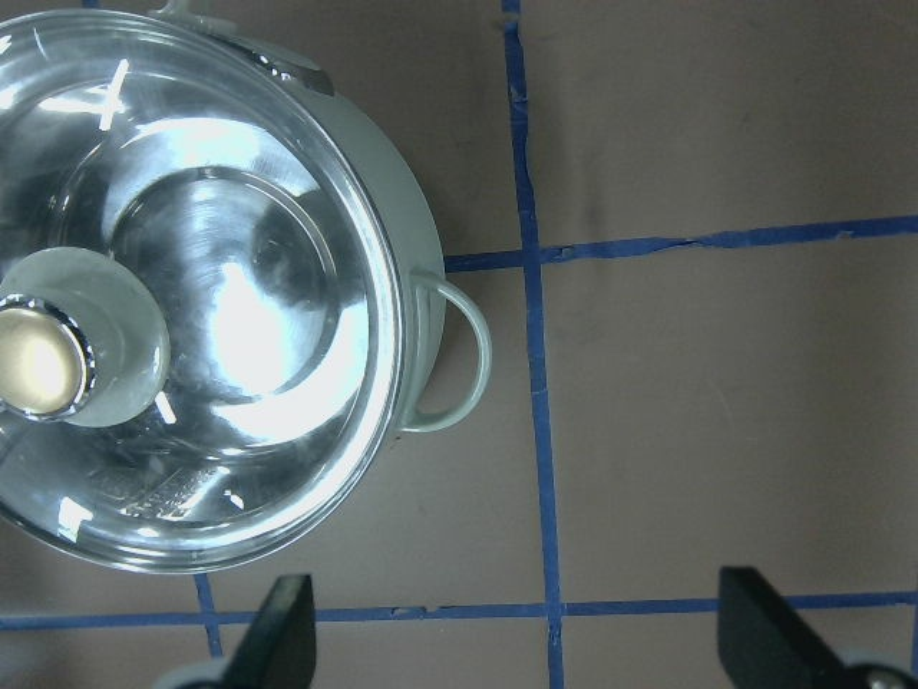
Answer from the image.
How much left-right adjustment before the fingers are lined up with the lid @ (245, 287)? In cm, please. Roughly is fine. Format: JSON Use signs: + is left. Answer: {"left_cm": 13}
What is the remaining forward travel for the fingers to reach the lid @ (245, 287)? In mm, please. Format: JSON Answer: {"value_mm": 197}
